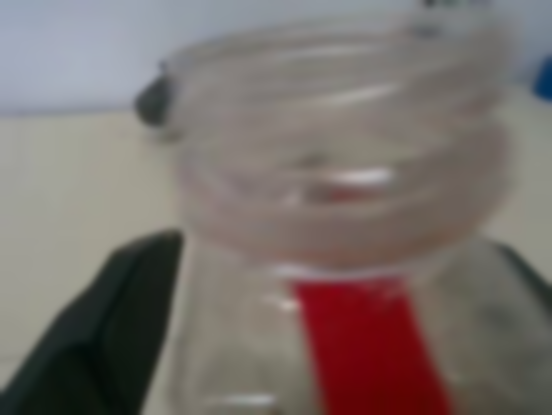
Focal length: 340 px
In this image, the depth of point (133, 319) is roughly 6.9 centimeters.
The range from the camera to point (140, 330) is 7.1 centimeters.
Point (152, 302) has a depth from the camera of 7.8 centimeters.
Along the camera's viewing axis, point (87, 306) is 6.3 centimeters out.
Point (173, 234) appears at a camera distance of 9.7 centimeters.
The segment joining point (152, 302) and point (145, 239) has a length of 1.6 centimeters.
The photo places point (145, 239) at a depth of 8.4 centimeters.
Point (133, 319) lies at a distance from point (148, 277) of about 1.1 centimeters.
